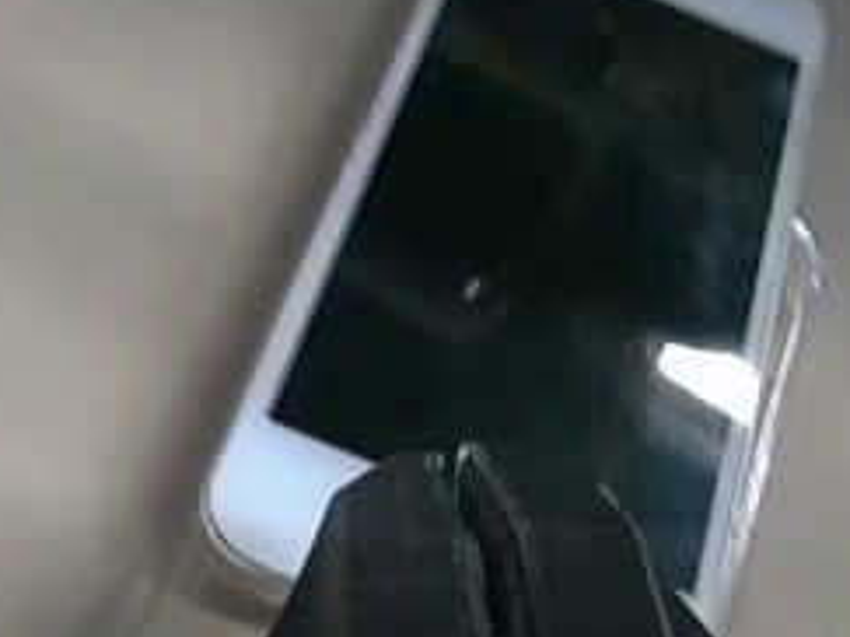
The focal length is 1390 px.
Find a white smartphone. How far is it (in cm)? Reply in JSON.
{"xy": [554, 229], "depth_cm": 17.3}
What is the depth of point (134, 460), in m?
0.152
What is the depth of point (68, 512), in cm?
14.7
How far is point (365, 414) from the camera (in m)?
0.156
